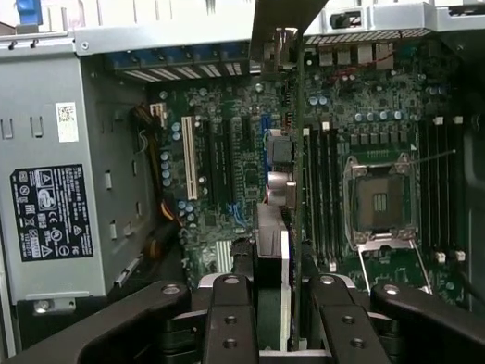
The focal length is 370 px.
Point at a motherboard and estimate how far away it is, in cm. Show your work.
Location: (382, 120)
Edges: (163, 181), (462, 171)
Size in pixels = sqrt((462 - 163)**2 + (181 - 171)**2) = 299 px
Physical size ~ 31.9 cm
Depth = focal length * physical size / size in pixels = 370 * 31.9 / 299 = 39.5 cm
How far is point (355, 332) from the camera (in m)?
0.080
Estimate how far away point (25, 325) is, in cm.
25.4
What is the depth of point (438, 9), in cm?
24.5
